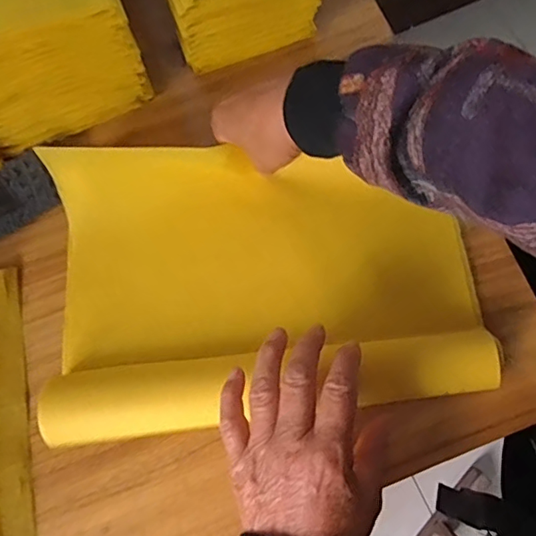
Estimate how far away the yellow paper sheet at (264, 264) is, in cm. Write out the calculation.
Endpoints: (41, 391), (501, 382)
Real size ≈ 36.1 cm
Size in the image = √((501 - 41)² + (391 - 382)²) = 460 px
Focal length ≈ 520 px
Depth = focal length · real size / size in the image = 520 · 36.1 / 460 = 40.8 cm
